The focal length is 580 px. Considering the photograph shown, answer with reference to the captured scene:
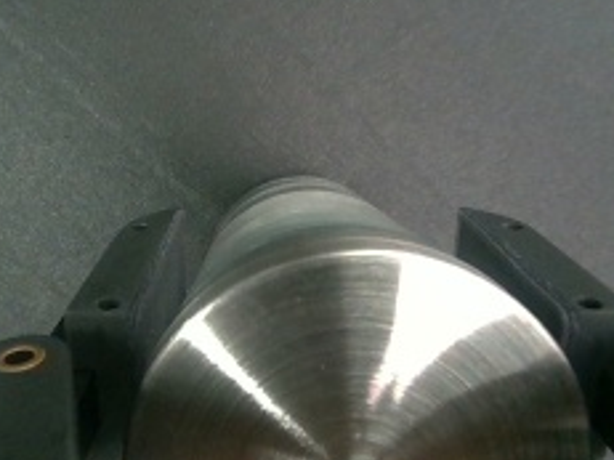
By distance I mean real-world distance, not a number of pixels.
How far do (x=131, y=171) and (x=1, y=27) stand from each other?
0.343ft

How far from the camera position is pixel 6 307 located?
0.332 metres

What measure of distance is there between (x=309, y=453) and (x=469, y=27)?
314 mm

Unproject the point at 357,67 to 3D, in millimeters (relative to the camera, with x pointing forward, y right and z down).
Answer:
(328, 28, -92)

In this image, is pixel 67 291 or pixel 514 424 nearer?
pixel 514 424

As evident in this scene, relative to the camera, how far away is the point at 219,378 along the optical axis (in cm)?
6.8

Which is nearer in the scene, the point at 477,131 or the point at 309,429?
the point at 309,429

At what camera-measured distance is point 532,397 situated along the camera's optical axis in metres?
0.071

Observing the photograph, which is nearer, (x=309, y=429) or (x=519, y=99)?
(x=309, y=429)

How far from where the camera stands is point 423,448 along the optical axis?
0.069m

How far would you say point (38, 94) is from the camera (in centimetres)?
31.0

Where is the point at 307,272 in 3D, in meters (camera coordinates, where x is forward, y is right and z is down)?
(0.070, 0.000, 0.005)

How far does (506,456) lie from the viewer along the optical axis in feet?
0.232

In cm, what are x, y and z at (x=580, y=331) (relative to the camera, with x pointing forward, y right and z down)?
(8.0, 3.6, 1.3)

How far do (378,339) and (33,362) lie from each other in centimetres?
4.2

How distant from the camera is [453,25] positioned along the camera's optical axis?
1.088ft

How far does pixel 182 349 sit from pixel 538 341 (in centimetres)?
4.3

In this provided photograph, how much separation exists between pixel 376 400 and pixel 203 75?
0.280 m

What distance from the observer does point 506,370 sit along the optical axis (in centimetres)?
7.1

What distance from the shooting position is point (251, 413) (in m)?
0.068
